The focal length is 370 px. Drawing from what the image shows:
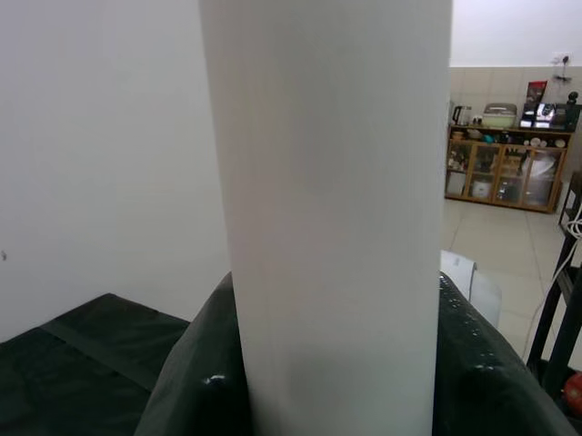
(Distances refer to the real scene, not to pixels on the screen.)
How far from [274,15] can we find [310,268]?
0.118 ft

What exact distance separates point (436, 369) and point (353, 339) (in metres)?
0.019

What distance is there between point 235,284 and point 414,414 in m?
0.037

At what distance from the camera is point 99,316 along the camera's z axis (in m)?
0.534

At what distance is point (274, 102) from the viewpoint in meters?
0.054

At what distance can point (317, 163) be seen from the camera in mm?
55

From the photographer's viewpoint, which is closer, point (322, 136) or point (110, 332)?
point (322, 136)

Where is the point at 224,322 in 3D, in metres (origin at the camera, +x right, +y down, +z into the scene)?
(-0.013, 0.019, 0.067)

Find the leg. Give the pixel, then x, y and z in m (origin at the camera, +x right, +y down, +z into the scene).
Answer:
(336, 208), at (0.006, -0.001, 0.056)

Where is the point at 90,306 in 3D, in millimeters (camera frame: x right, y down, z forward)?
(-311, 134, 558)

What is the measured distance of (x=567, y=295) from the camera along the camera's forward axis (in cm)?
85.2

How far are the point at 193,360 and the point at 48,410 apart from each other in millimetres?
429

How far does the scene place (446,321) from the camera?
0.066 meters

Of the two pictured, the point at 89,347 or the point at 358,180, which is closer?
the point at 358,180

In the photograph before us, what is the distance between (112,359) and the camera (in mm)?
450

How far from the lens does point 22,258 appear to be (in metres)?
0.481

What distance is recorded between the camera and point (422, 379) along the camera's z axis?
0.199 feet

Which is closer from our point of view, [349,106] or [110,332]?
[349,106]
